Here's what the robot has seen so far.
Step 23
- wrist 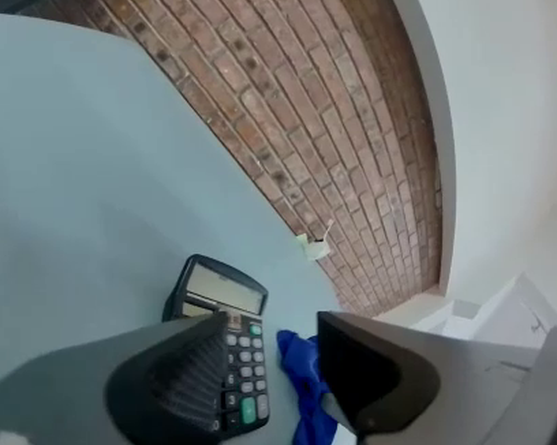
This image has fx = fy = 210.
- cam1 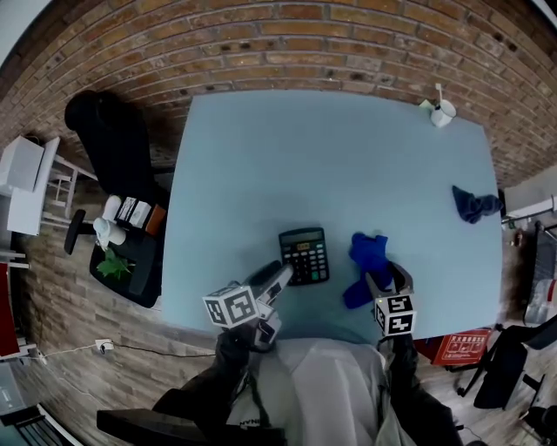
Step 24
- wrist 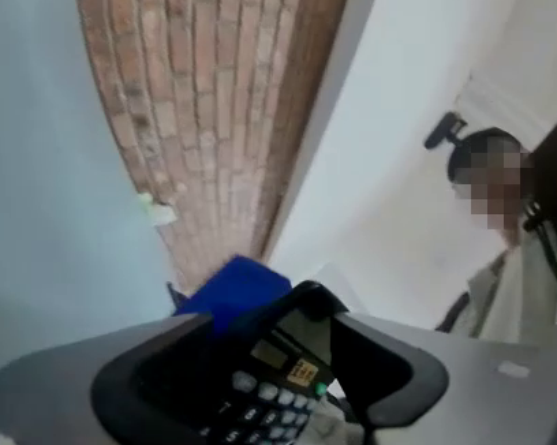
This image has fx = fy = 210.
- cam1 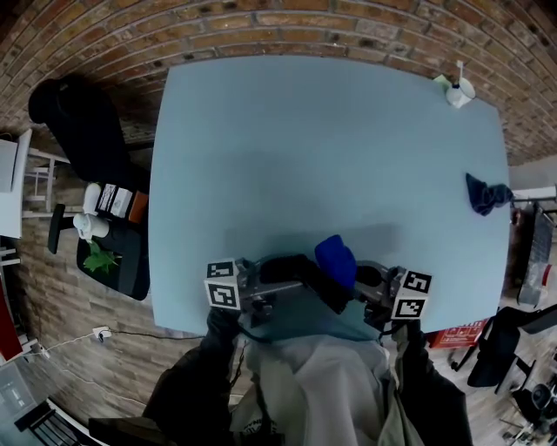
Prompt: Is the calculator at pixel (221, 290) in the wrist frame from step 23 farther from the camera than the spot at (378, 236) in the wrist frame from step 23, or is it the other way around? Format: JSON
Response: {"estimate": "spot at (378, 236) in the wrist frame from step 23"}

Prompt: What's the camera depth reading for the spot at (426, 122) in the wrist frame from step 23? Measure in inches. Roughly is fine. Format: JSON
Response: {"estimate_in": 25}

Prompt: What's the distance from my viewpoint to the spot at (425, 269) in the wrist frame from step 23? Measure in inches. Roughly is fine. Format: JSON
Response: {"estimate_in": 49}

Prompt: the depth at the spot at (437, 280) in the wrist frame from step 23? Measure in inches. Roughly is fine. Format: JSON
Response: {"estimate_in": 55}

